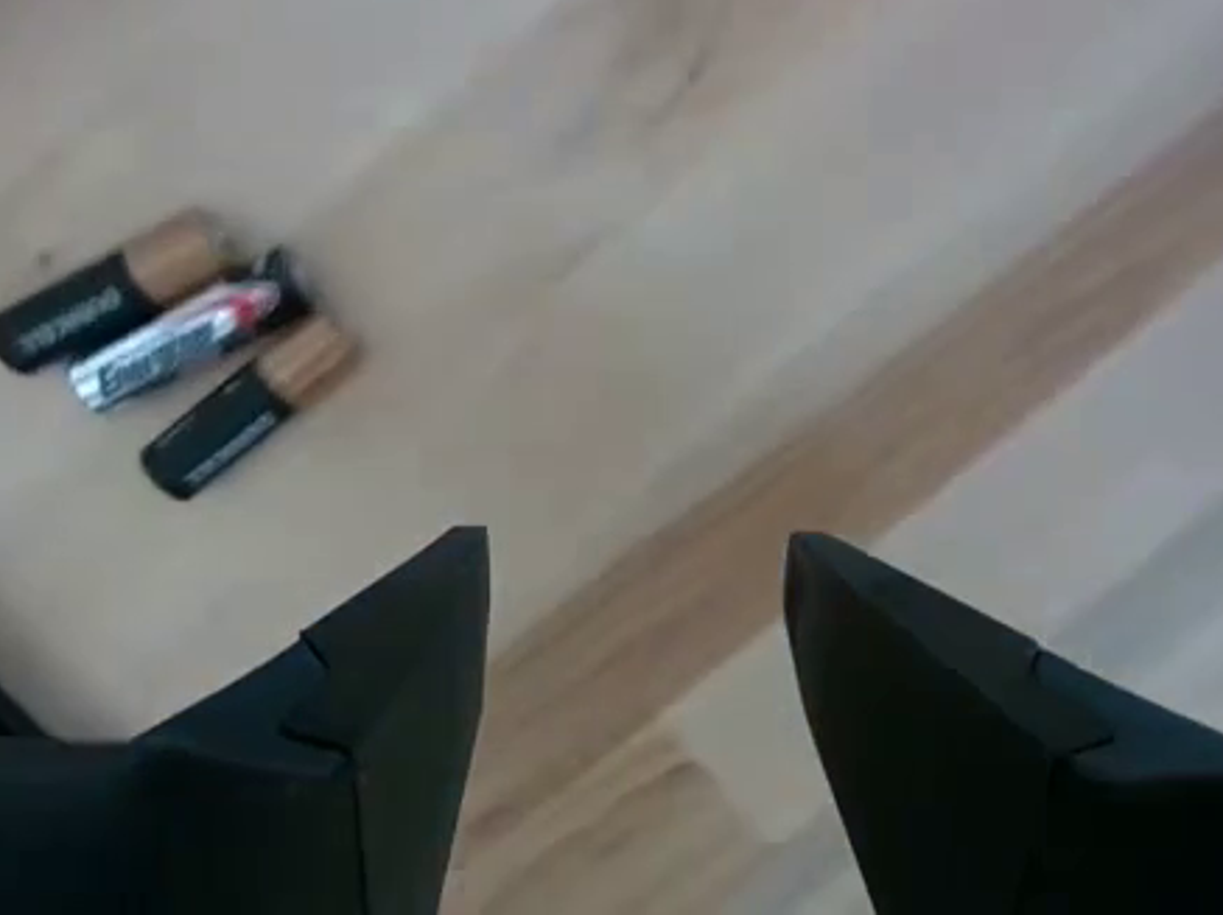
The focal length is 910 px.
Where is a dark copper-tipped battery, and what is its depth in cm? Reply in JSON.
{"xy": [295, 370], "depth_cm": 18.9}
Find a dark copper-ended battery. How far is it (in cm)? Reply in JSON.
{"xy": [116, 295], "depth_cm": 18.5}
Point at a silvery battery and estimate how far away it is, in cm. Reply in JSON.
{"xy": [202, 328], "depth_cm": 18.3}
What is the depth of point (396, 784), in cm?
6.9
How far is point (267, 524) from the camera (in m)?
0.201
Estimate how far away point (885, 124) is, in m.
0.189
